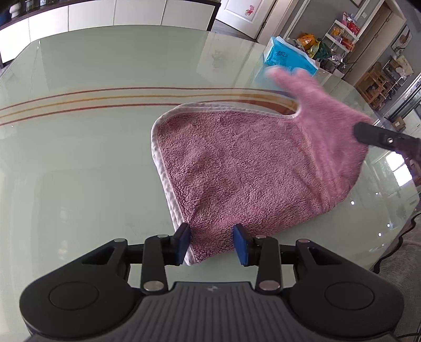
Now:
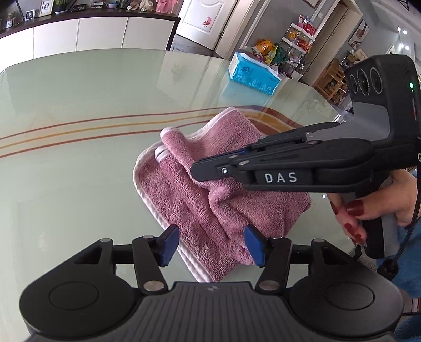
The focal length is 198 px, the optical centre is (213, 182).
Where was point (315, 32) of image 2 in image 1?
[358, 32]
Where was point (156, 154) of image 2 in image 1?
moved
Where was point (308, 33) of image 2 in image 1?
[352, 31]
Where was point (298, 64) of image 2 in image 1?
[340, 62]
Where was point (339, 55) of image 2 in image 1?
[381, 59]
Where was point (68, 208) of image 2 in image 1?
[67, 169]
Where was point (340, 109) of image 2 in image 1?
[380, 115]
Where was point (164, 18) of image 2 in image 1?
[205, 3]
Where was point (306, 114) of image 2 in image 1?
hidden
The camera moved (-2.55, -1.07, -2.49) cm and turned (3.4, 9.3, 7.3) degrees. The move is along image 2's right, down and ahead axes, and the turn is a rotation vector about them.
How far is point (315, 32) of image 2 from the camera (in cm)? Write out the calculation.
Same point in image 1: (358, 32)
Lens distortion: too large to triangulate
Depth ≈ 188.8 cm
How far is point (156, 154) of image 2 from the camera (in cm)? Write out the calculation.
Same point in image 1: it moved, so can't triangulate
Depth ≈ 18.8 cm
